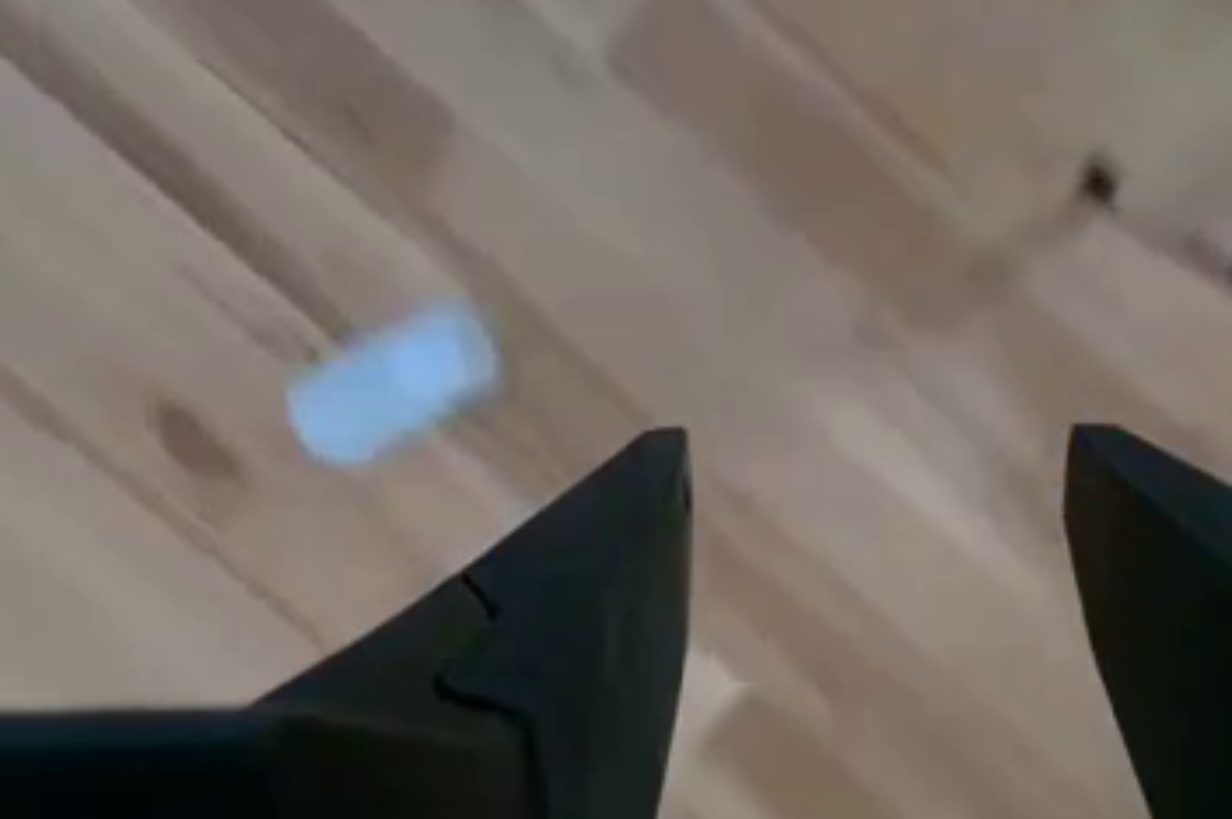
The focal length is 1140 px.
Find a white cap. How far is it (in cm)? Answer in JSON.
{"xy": [390, 386], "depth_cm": 38.6}
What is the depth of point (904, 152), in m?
0.364
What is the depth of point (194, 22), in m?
0.373
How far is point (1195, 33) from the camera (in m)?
0.206
